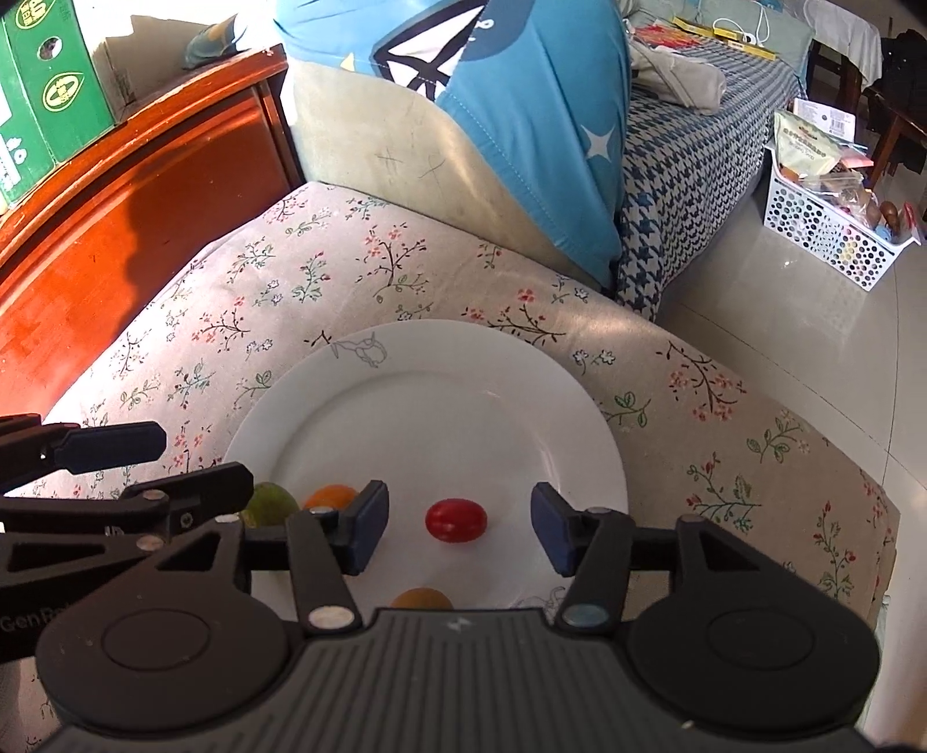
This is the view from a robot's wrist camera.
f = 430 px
The depth of the white plate at x=439, y=409 is 22.0 cm.
A grasp on the small red fruit at x=455, y=521 requires a jaw opening of about 2.6 cm.
Taking depth into account, the small red fruit at x=455, y=521 and the white plate at x=439, y=409 are 6.6 cm apart.
The range from the camera to the small red fruit at x=455, y=521 is 17.1 cm.
